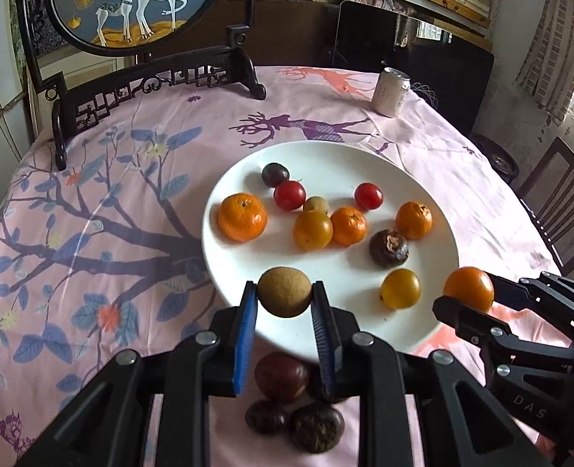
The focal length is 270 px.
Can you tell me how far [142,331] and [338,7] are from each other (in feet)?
4.11

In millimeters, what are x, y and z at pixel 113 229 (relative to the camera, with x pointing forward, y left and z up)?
(246, 187, 3)

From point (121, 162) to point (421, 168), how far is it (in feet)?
1.43

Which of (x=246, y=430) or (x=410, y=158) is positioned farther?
(x=410, y=158)

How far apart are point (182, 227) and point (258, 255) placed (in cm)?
8.5

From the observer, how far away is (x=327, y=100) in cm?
46.7

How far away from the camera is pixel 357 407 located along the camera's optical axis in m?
0.17

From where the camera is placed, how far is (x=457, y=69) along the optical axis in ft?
3.28

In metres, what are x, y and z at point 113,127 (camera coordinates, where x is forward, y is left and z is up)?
(0.351, 0.289, 0.173)

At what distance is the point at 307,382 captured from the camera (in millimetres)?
166

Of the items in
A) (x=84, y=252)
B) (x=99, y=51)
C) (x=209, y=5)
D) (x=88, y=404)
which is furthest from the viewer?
(x=209, y=5)

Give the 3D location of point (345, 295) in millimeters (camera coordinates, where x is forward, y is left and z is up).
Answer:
(228, -51, -55)

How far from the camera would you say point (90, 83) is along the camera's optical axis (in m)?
0.29

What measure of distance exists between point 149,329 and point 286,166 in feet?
0.73

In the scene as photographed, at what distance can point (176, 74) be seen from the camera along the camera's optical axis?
0.40m

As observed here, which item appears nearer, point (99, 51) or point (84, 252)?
point (84, 252)

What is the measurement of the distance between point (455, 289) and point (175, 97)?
0.51m

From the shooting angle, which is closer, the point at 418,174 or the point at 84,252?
the point at 84,252

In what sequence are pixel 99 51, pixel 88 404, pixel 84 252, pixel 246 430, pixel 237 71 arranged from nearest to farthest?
pixel 88 404, pixel 246 430, pixel 84 252, pixel 99 51, pixel 237 71

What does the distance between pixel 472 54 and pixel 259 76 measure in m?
1.29

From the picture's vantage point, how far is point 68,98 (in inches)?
10.97

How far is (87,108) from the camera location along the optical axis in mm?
321

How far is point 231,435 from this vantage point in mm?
151
